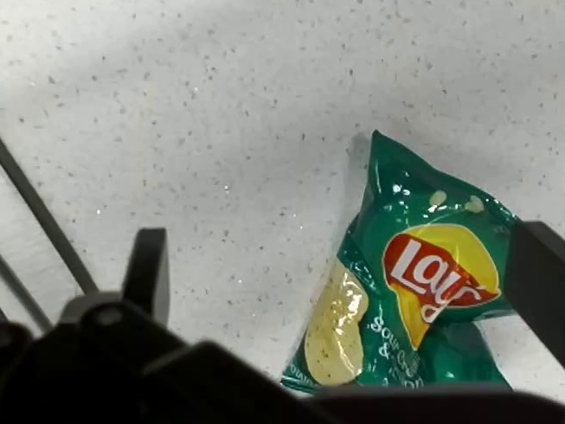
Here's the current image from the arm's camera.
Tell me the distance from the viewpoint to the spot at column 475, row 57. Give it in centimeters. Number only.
33

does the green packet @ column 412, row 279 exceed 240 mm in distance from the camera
Yes

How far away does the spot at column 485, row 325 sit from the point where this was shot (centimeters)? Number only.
40

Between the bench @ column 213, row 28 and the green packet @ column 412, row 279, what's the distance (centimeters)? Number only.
15

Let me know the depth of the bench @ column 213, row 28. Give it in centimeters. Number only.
29

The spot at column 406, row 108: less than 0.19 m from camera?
No

